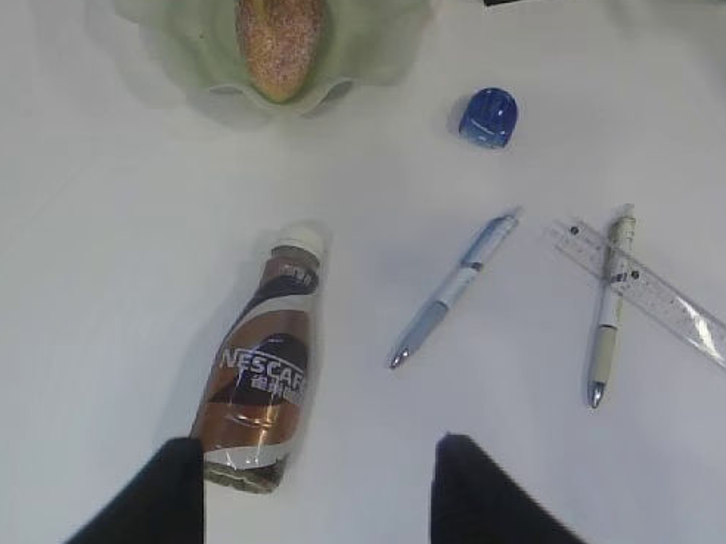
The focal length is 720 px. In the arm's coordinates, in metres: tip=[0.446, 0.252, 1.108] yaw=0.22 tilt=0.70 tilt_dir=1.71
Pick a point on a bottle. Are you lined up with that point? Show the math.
Bottle: pixel (256, 388)
Spot straight below the gripper: (273, 528)
Error right in the image ≈ -0.012 m
Error up in the image ≈ 0.073 m
Image right, in the arm's axes = (cos(yaw), sin(yaw)) = (cos(0.22), sin(0.22)) = (0.976, 0.218)
Image up, in the arm's axes = (-sin(yaw), cos(yaw)) = (-0.218, 0.976)
Move = error right · image right + error up · image up = -0.012 · (0.976, 0.218) + 0.073 · (-0.218, 0.976) = (-0.028, 0.069) m
Goal = tip + move = (0.446, 0.252) + (-0.028, 0.069) = (0.418, 0.321) m
Length of the move = √((-0.028)² + 0.069²) = 0.074 m
Lined up (within 0.02 m)? 0.074 ≥ 0.02, so no
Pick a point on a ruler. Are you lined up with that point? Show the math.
Ruler: pixel (577, 239)
Spot straight below the gripper: (273, 528)
Error right in the image ≈ 0.206 m
Error up in the image ≈ 0.193 m
Image right, in the arm's axes = (cos(yaw), sin(yaw)) = (cos(0.22), sin(0.22)) = (0.976, 0.218)
Image up, in the arm's axes = (-sin(yaw), cos(yaw)) = (-0.218, 0.976)
Move = error right · image right + error up · image up = 0.206 · (0.976, 0.218) + 0.193 · (-0.218, 0.976) = (0.159, 0.233) m
Goal = tip + move = (0.446, 0.252) + (0.159, 0.233) = (0.605, 0.485) m
Length of the move = √(0.159² + 0.233²) = 0.282 m
Lined up (within 0.02 m)? 0.282 ≥ 0.02, so no
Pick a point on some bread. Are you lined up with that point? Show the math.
Bread: pixel (279, 0)
Spot straight below the gripper: (273, 528)
Error right in the image ≈ -0.004 m
Error up in the image ≈ 0.332 m
Image right, in the arm's axes = (cos(yaw), sin(yaw)) = (cos(0.22), sin(0.22)) = (0.976, 0.218)
Image up, in the arm's axes = (-sin(yaw), cos(yaw)) = (-0.218, 0.976)
Move = error right · image right + error up · image up = -0.004 · (0.976, 0.218) + 0.332 · (-0.218, 0.976) = (-0.076, 0.323) m
Goal = tip + move = (0.446, 0.252) + (-0.076, 0.323) = (0.370, 0.575) m
Length of the move = √((-0.076)² + 0.323²) = 0.332 m
Lined up (within 0.02 m)? 0.332 ≥ 0.02, so no
